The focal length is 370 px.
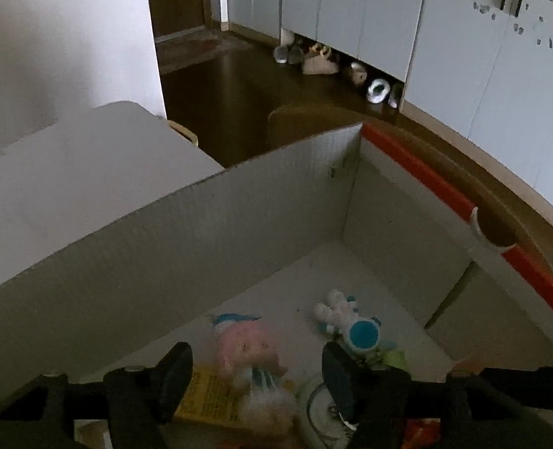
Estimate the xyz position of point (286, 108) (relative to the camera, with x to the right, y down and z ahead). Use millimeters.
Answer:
(12, -124, 384)

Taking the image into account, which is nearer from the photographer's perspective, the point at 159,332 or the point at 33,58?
the point at 159,332

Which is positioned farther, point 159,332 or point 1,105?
point 1,105

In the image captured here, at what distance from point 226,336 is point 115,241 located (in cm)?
6.6

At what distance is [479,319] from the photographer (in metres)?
0.186

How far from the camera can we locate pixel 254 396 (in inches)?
5.37

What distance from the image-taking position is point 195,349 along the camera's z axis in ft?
0.721

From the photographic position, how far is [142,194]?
31.8 centimetres

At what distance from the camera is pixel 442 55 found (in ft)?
4.806

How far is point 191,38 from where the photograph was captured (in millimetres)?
2514

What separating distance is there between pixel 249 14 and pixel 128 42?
1718mm

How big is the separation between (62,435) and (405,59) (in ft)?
6.356

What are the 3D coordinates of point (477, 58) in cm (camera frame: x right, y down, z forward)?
(87.8, -74.2, 133.2)

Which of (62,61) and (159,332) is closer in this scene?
(159,332)

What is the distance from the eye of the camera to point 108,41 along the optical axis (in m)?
0.929

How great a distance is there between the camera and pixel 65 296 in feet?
0.499

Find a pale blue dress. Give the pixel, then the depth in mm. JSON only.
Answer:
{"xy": [263, 379], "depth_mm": 136}

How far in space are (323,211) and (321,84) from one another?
6.547 feet
